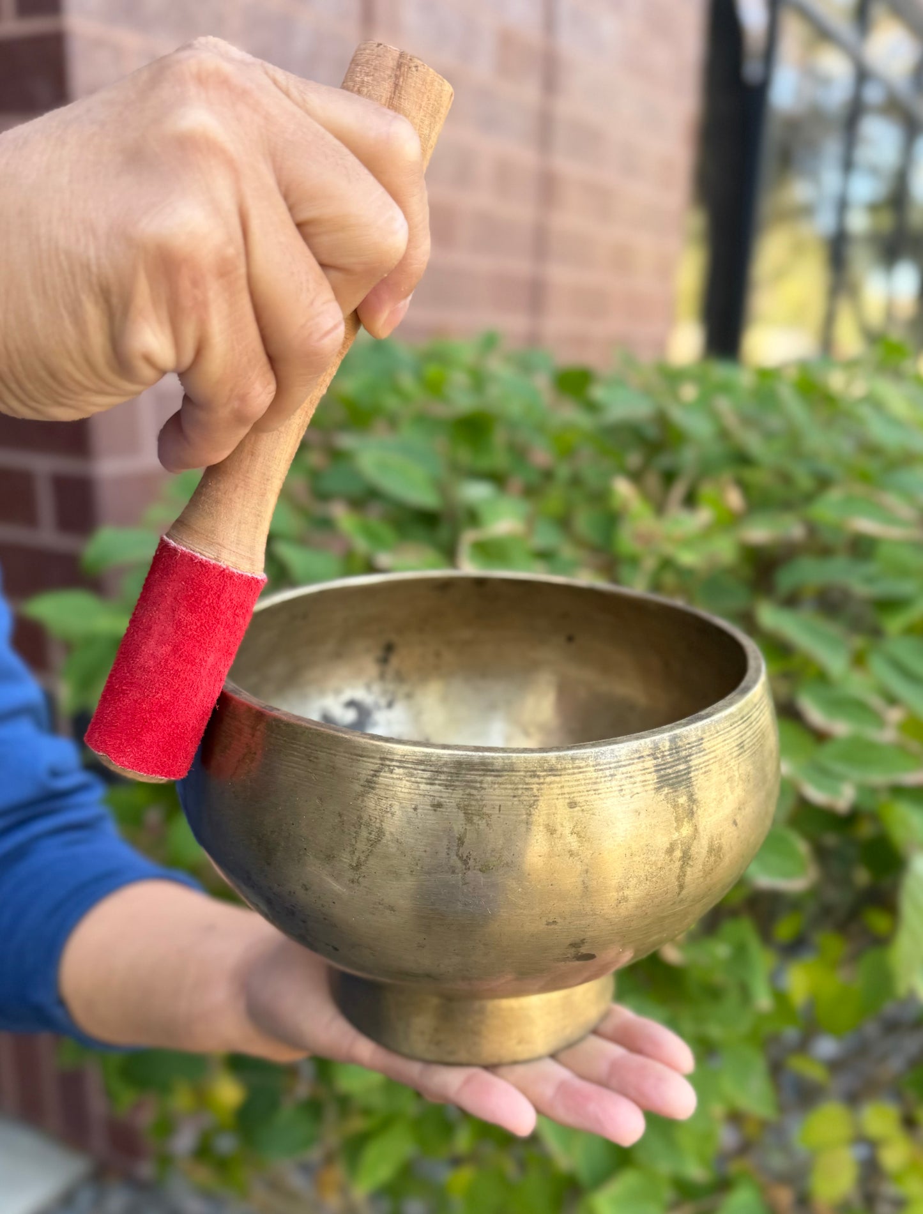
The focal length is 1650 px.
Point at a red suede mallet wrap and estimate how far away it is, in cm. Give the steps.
Position in the image: (172, 663)
Edges: (130, 770), (213, 561)
Size in pixels = sqrt((213 - 130)**2 + (770 - 561)**2) = 225 px
Physical size ~ 6.0 cm
Distance from the camera = focal length * physical size / size in pixels = 1650 * 6.0 / 225 = 44.0 cm
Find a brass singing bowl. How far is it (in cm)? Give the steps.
Position in the image: (482, 796)
Edges: (191, 815), (774, 771)
Size in pixels = sqrt((774 - 191)**2 + (815 - 771)**2) = 585 px
Physical size ~ 15.9 cm
Distance from the camera = focal length * physical size / size in pixels = 1650 * 15.9 / 585 = 44.8 cm
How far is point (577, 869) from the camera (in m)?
0.43
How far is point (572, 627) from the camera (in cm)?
58.3
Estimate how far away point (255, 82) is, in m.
0.40
